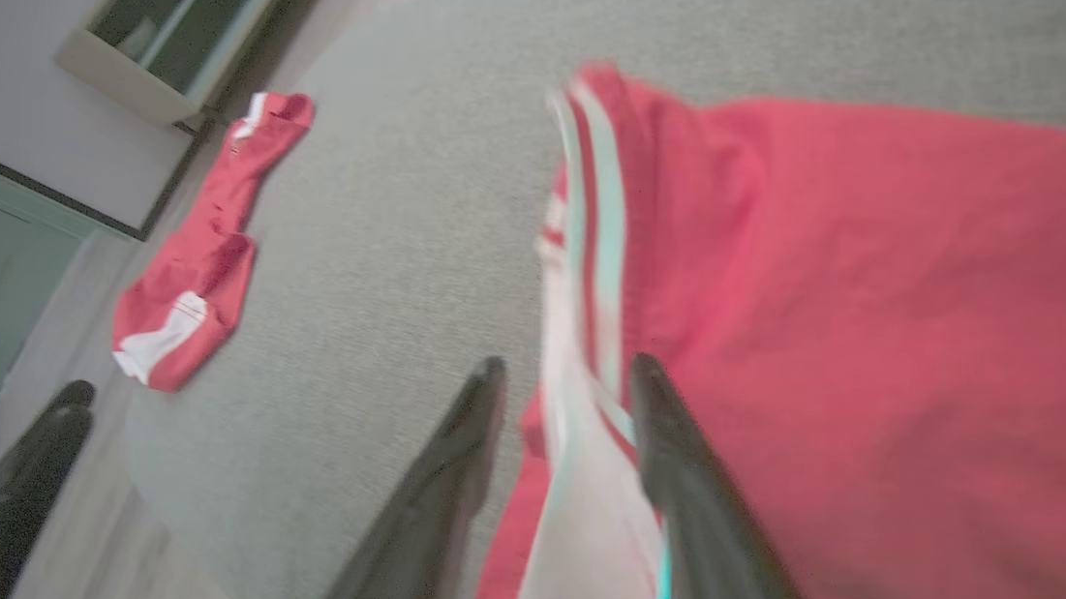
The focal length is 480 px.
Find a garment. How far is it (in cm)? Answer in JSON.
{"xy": [177, 309], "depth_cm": 36.4}
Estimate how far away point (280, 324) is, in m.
0.318
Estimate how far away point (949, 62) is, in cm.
13.9
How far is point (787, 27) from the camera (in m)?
0.177
